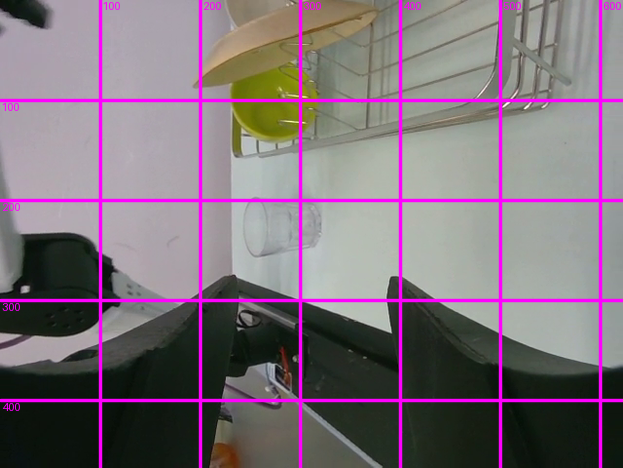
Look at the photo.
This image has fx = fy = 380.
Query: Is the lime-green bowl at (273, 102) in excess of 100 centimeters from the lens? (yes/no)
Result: No.
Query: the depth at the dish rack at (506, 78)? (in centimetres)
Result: 20.3
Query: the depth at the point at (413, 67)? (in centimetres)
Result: 38.4
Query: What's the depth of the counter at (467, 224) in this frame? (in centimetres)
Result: 34.0
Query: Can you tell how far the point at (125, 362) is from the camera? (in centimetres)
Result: 6.5
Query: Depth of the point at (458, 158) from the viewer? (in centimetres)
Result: 34.5
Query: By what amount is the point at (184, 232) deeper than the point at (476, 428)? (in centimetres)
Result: 81.1
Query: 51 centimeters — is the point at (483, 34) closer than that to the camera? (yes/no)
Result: Yes.
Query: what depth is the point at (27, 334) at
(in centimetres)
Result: 35.9
